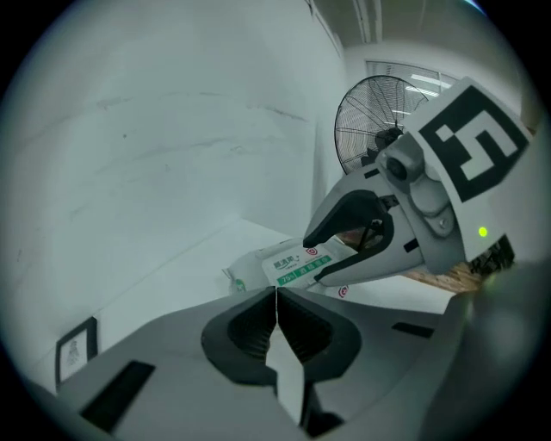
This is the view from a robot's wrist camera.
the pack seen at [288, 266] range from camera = 6.4 in
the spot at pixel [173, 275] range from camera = 8.2 in
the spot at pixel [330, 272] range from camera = 4.4 in
